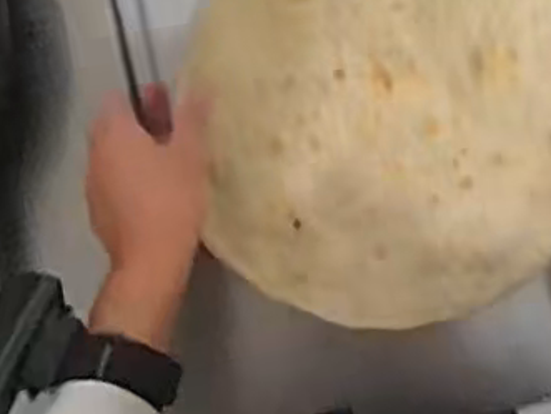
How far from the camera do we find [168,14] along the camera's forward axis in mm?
755

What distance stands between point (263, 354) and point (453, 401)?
161 millimetres

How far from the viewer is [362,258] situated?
2.043 ft

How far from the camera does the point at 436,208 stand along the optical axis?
619mm

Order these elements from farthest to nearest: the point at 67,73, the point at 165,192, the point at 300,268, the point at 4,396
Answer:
1. the point at 67,73
2. the point at 300,268
3. the point at 165,192
4. the point at 4,396

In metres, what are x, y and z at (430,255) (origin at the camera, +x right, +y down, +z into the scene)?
(0.099, 0.031, 0.620)

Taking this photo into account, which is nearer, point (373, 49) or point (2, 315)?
point (2, 315)

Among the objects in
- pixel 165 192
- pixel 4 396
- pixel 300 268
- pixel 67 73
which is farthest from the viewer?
pixel 67 73

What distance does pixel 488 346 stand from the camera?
801mm

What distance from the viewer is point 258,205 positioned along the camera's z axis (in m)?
0.618

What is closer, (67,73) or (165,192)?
(165,192)

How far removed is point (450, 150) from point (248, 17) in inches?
6.05

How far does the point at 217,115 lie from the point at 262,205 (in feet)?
0.206

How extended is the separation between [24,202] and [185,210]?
0.588ft

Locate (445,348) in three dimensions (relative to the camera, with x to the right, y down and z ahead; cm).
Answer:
(14.1, 11.7, 81.5)

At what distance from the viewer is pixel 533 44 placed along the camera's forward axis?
60.8cm

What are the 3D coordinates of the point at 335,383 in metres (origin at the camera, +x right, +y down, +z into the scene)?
(0.051, 0.146, 0.831)

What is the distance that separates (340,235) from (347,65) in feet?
0.355

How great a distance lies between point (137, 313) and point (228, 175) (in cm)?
12.6

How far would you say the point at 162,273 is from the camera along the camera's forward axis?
0.545m

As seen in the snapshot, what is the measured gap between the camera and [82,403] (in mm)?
491

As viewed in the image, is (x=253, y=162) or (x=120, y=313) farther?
(x=253, y=162)

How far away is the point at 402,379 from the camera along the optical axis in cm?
82.1
